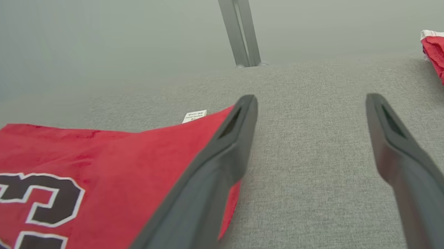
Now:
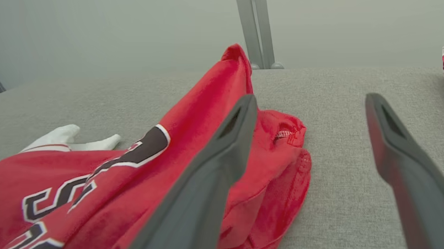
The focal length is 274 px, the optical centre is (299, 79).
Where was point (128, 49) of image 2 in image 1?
[111, 59]
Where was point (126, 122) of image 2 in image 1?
[118, 124]
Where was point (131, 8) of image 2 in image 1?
[112, 16]
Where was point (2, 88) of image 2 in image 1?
out of view
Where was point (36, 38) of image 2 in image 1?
[14, 53]
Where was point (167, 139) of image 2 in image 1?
moved
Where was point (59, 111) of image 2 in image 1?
[48, 120]
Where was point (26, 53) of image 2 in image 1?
[4, 69]
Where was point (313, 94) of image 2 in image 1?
[302, 84]
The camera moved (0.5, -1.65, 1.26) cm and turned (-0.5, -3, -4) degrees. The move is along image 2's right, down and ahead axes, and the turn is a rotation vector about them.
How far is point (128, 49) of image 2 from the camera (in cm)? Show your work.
In image 1: (111, 59)
Lens distortion: small
Without the rotation = (111, 59) rotated by (0.5, 3, 4) degrees = (133, 45)
Shift in x = 133 − 128 = 5 px, too small to triangulate
Estimated depth ≈ 82.1 cm
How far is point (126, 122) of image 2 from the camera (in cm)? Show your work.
In image 1: (118, 124)
Lens distortion: small
Without the rotation = (118, 124) rotated by (0.5, 3, 4) degrees = (136, 108)
Shift in y = 108 − 122 = -14 px
Pixels from centre = 108 − 79 = 29 px
Depth = (focal length × move down − pixels from centre × move ahead) ÷ shift = (274 × (-1.65) − 29 × 1.26) ÷ (-14) = (-452.1 − 36.54) ÷ (-14) = -488.64 ÷ (-14) = 34.9 cm
